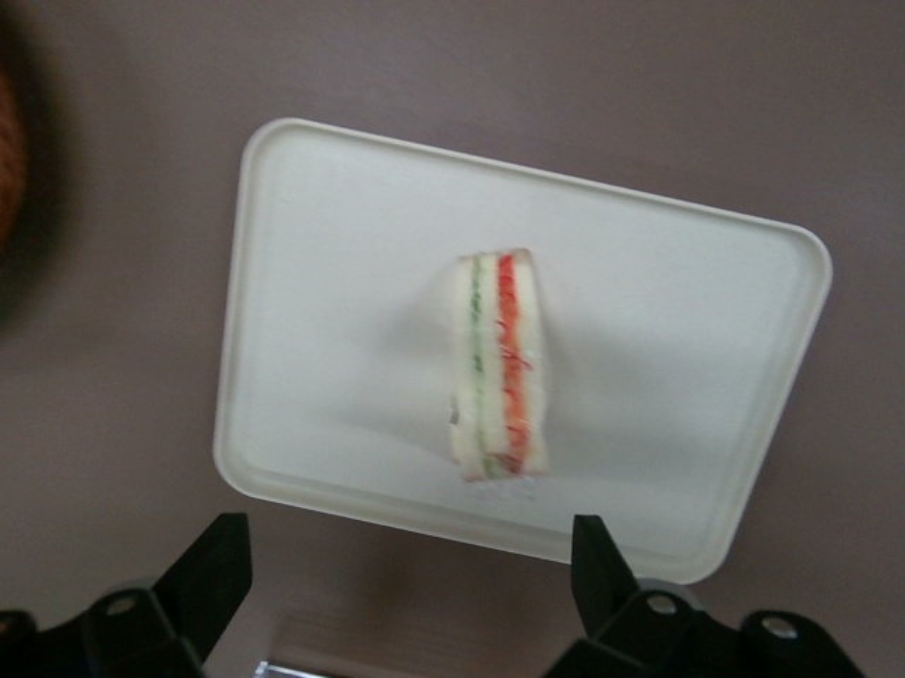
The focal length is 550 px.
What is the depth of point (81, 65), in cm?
34.5
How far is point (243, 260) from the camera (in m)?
0.368
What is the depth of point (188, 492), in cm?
41.7
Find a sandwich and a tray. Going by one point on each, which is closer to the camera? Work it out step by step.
Sandwich: at (498, 360), depth ~ 31.6 cm
Tray: at (311, 283), depth ~ 37.2 cm
Compare the depths: 31.6 < 37.2
Closer to the camera: sandwich
